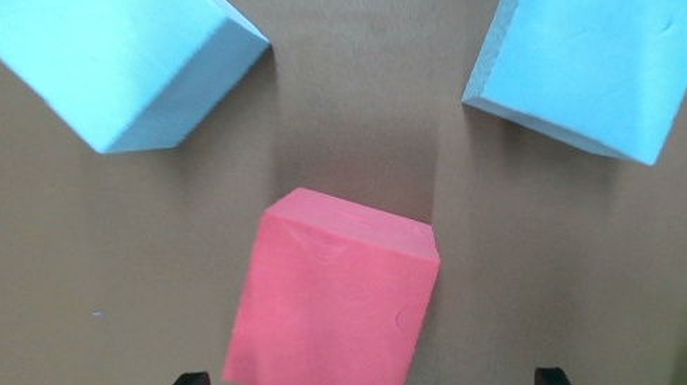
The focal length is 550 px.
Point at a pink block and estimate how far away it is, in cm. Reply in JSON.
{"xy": [333, 320], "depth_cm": 17.9}
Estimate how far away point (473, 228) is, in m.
0.236
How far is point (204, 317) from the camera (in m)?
0.239
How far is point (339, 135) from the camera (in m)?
0.231
